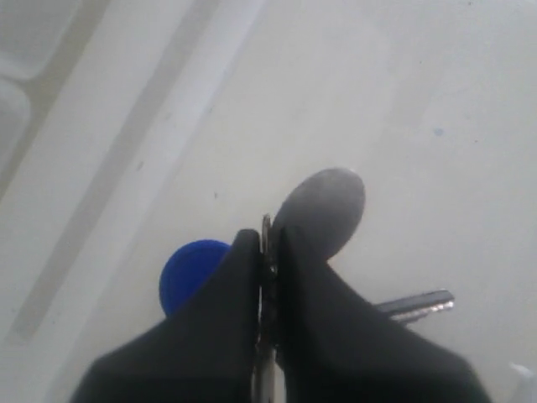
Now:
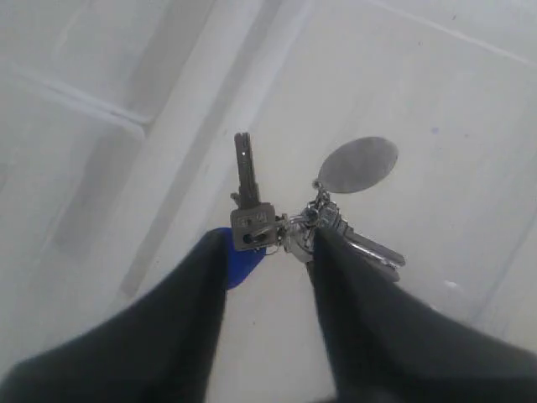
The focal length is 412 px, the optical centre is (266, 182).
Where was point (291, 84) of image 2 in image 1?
[254, 68]
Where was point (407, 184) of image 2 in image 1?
[395, 199]
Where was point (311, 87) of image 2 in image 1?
[279, 74]
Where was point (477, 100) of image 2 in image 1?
[479, 102]
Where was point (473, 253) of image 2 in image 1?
[474, 288]
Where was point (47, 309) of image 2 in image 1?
out of view
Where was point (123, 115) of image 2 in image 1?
[25, 93]
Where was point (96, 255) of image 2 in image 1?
out of view
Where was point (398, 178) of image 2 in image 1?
[385, 192]
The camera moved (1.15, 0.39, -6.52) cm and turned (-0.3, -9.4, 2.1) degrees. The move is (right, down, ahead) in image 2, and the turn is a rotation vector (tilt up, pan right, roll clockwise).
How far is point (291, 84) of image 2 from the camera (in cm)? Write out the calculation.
In image 1: (254, 68)
Lens distortion: small
Without the rotation = (254, 68) rotated by (0.3, 9.4, -2.1) degrees = (318, 64)
Disparity in x = 318 - 291 = 27 px
Pixels from centre = 318 - 266 = 52 px
Depth = (focal length * move right - pixels from centre * move ahead) / disparity = (412 * 1.15 - 52 * (-6.52)) / 27 = (473.8 - (-339.04)) / 27 = 812.84 / 27 = 30.1 cm
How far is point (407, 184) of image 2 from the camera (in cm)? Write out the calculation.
In image 1: (395, 199)
Lens distortion: small
Without the rotation = (395, 199) rotated by (0.3, 9.4, -2.1) degrees = (474, 192)
Disparity in x = 474 - 407 = 67 px
Pixels from centre = 474 - 266 = 208 px
Depth = (focal length * move right - pixels from centre * move ahead) / disparity = (412 * 1.15 - 208 * (-6.52)) / 67 = (473.8 - (-1356.16)) / 67 = 1829.96 / 67 = 27.3 cm
